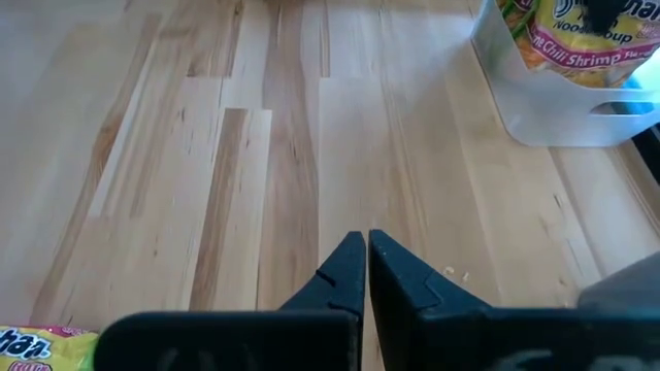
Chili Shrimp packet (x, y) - (562, 46)
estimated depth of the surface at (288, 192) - 276 millimetres
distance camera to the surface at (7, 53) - 326 millimetres
